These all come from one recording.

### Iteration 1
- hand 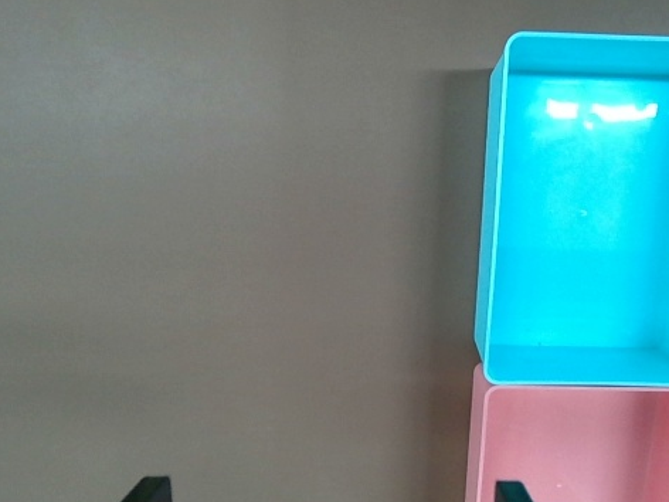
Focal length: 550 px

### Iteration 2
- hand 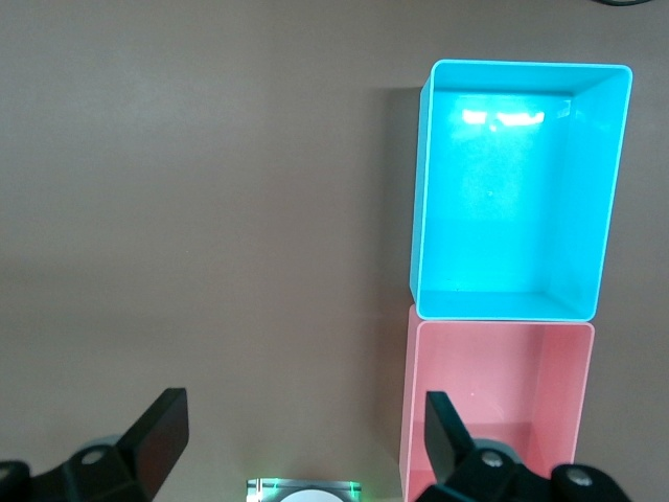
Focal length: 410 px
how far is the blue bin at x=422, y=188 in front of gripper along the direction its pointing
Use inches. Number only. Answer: 14.7
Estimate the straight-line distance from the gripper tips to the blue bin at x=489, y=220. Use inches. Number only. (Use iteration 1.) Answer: 16.2
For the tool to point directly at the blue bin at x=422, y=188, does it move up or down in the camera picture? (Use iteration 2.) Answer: up
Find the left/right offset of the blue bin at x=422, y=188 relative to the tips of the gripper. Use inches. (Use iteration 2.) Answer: 4.9 to the right
